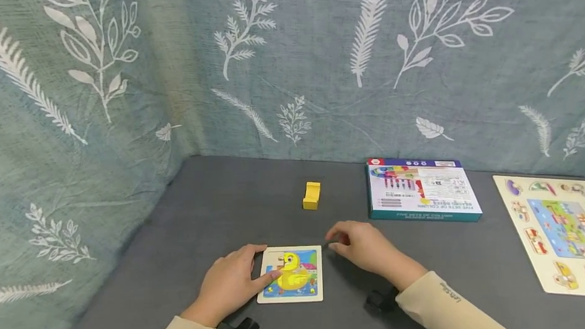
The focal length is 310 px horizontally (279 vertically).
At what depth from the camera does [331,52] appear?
54.0cm

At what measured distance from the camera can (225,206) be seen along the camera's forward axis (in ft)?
2.207

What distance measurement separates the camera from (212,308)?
464mm

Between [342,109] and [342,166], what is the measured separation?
17.4cm

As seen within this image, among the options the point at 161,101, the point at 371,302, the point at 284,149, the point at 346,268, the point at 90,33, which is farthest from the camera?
the point at 284,149

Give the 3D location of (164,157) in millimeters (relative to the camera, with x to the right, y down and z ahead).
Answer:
(-274, -17, 693)

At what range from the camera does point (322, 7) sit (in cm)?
48.5

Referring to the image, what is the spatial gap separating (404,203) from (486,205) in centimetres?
18.6

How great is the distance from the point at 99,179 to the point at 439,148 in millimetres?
660

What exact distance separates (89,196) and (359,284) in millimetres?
467

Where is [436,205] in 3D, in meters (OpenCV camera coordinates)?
(0.295, 0.092, 0.602)

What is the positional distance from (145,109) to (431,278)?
565 mm

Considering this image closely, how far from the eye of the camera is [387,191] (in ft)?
2.094

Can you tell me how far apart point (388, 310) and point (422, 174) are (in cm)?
33.0

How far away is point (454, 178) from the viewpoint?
0.648 metres

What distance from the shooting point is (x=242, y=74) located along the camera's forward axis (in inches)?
23.90

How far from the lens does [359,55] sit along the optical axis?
0.533m

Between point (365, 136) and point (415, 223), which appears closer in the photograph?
point (415, 223)

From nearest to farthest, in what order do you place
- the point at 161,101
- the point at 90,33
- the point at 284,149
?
the point at 90,33 < the point at 161,101 < the point at 284,149

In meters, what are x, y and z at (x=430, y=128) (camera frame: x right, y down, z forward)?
(0.300, -0.087, 0.638)

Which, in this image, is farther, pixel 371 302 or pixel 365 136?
pixel 365 136

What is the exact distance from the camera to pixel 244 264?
522mm

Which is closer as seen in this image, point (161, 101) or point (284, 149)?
point (161, 101)
